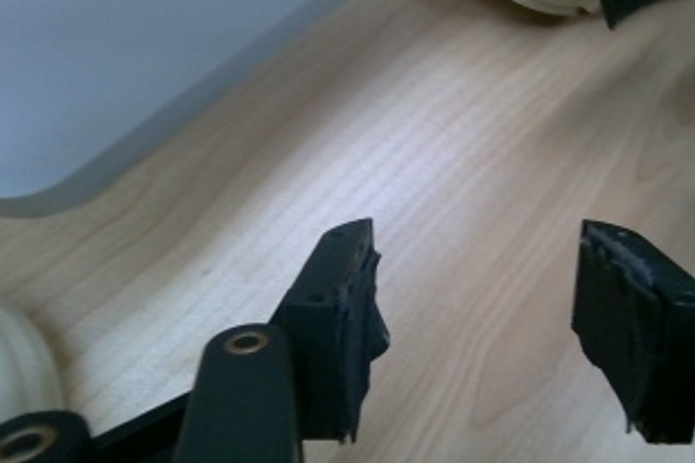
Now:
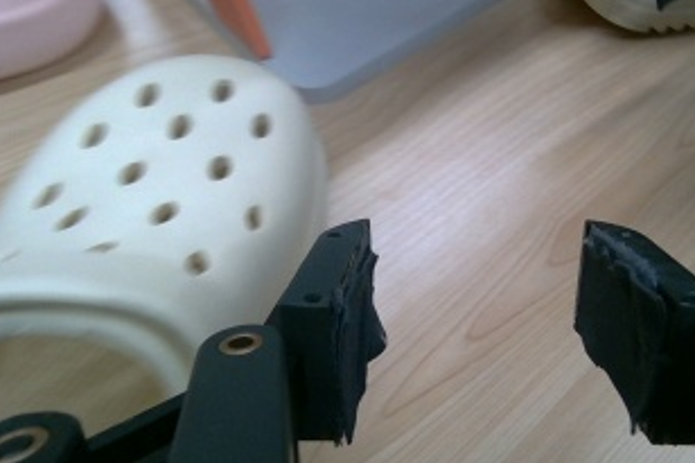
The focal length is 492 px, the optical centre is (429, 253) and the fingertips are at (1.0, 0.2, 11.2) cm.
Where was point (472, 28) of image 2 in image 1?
[319, 39]
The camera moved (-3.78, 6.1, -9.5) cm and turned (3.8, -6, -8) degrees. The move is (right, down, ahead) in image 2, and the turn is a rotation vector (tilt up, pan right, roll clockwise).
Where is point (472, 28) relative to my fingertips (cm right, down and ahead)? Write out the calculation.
In image 1: (319, 39)
Lens distortion: small
Corrected for the turn = (319, 39) rotated by (-3.8, 6, 8) degrees = (401, 70)
Shift in x = 401 - 472 = -71 px
Pixels from centre = 401 - 429 = -28 px
Depth = (focal length * move right - pixels from centre * move ahead) / shift = (492 * (-3.78) - (-28) * (-9.5)) / (-71) = (-1859.76 - 266) / (-71) = -2125.76 / (-71) = 29.9 cm
Right of the camera = (x - centre x) * depth / focal length = (472 - 429) * 29.9 / 492 = 2.6 cm
Down from the camera = (y - centre y) * depth / focal length = (28 - 253) * 29.9 / 492 = -13.7 cm
Offset = (right, down, depth) - fingertips = (2.6, -13.7, 29.9) - (1.0, 0.2, 11.2) = (1.6, -13.9, 18.7) cm
Is that point where the fingertips would close? no
